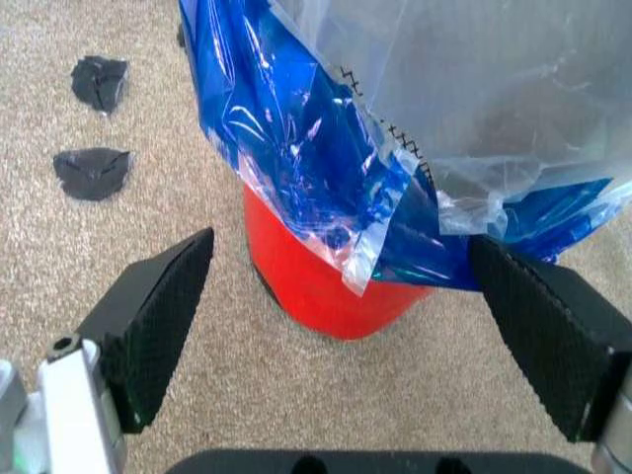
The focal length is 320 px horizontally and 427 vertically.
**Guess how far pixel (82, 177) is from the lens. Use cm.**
29 cm

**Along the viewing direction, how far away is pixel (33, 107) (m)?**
0.31 m

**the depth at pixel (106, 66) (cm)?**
35 cm

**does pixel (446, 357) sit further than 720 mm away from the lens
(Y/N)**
N

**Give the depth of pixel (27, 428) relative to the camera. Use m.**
0.07 m

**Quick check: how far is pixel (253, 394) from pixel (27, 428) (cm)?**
20 cm

